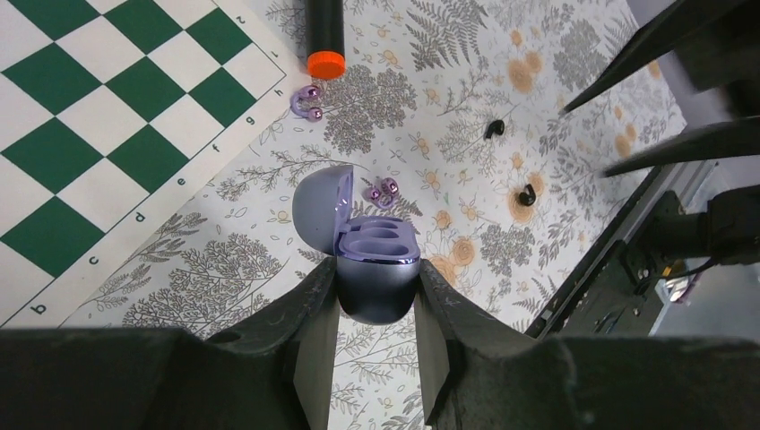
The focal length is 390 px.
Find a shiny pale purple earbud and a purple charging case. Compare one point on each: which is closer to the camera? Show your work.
Shiny pale purple earbud: pixel (309, 93), depth ≈ 33.3 cm
Purple charging case: pixel (370, 242), depth ≈ 12.5 cm
Compare the depths: 12.5 < 33.3
Closer: purple charging case
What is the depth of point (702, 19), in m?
0.204
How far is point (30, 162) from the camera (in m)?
0.238
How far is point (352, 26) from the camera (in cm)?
37.7
